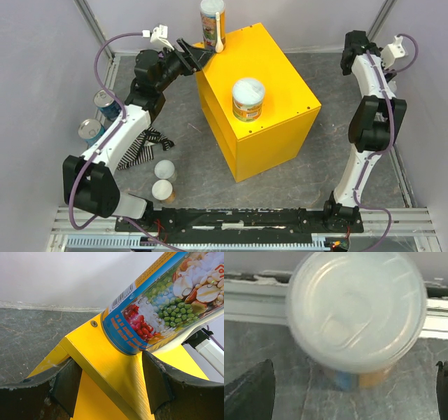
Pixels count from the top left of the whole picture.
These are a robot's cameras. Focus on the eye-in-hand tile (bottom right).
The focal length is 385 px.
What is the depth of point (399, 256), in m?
0.182
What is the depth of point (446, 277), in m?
0.370
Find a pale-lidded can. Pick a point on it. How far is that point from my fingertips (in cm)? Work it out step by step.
Where the fingertips would meet: pixel (354, 375), depth ≈ 14.9 cm
Pale-lidded can: pixel (357, 312), depth ≈ 17.7 cm
Ahead = object depth - fingertip depth = 17.7 - 14.9 = 2.8 cm
Right of the fingertips ≈ 0.1 cm
Down from the fingertips ≈ -2.6 cm
Distance = √(ahead² + right² + down²) = √(2.8² + 0.1² + (-2.6)²) = 3.8 cm
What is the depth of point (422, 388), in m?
0.311
